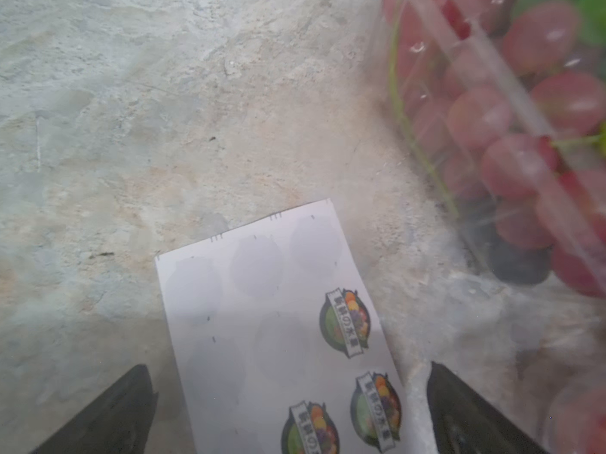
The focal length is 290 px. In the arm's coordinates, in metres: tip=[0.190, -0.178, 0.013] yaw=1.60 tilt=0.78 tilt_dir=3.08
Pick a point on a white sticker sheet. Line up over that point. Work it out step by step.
White sticker sheet: pixel (279, 327)
Where the gripper would land: (289, 368)
Gap right in the image ~ -0.004 m
Gap up in the image ~ 0.012 m
Image right, in the arm's axes = (cos(yaw), sin(yaw)) = (cos(1.60), sin(1.60)) = (-0.029, 1.000)
Image up, in the arm's axes = (-sin(yaw), cos(yaw)) = (-1.000, -0.029)
Move = gap right * image right + gap up * image up = -0.004 * (-0.029, 1.000) + 0.012 * (-1.000, -0.029) = (-0.012, -0.004) m
Target = tip + move = (0.190, -0.178) + (-0.012, -0.004) = (0.178, -0.182) m
Distance to move = sqrt((-0.012)**2 + (-0.004)**2) = 0.013 m
Lined up before moving (within 0.02 m)? 0.013 < 0.02, so yes
